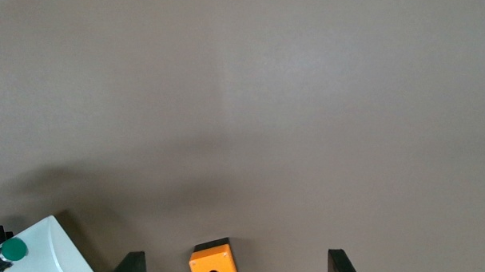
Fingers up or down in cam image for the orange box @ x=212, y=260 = down
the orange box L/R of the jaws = left
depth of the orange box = 22.0 inches
